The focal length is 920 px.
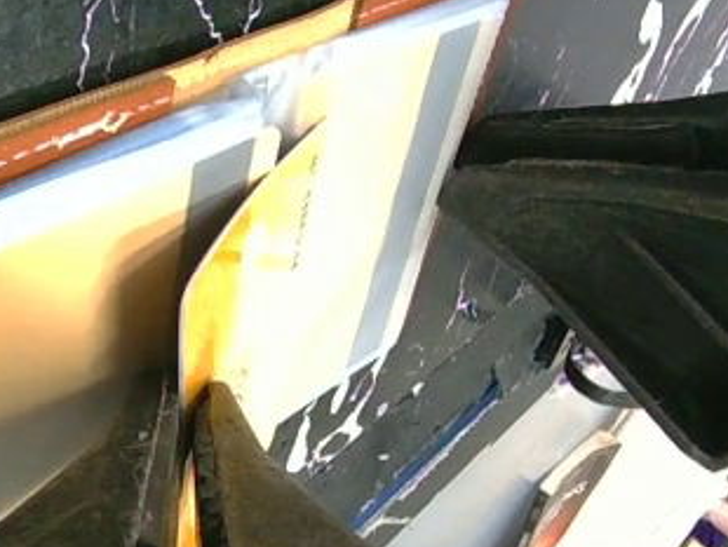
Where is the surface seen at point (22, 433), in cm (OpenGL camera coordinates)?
(-4.7, -2.2, -12.3)

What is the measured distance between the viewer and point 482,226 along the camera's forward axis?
20.6 cm

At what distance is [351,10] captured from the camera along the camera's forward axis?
0.15m

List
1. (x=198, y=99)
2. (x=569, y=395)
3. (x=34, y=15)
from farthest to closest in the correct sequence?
(x=569, y=395) > (x=198, y=99) > (x=34, y=15)

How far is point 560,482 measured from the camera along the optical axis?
765 mm

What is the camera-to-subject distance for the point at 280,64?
0.454 ft

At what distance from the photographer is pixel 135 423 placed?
11.7 cm

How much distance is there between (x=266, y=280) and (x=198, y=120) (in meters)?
0.04

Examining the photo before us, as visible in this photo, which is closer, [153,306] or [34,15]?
[34,15]

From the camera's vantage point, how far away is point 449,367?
0.34 m

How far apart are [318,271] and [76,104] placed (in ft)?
0.26

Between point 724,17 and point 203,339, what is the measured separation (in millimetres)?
298

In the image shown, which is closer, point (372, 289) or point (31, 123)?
point (31, 123)

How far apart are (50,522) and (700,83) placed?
1.228ft

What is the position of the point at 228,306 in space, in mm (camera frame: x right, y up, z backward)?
(-22, -5, -148)

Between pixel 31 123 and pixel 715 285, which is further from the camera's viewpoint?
pixel 715 285

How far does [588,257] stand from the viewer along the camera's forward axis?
0.20 metres

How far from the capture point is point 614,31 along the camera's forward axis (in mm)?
275

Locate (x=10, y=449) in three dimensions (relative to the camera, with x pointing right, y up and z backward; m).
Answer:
(-0.049, -0.025, -0.122)

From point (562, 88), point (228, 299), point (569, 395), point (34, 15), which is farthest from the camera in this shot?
point (569, 395)

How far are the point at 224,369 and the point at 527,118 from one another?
3.73 inches

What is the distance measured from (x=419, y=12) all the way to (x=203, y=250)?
0.06 m

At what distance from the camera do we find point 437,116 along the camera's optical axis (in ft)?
0.61
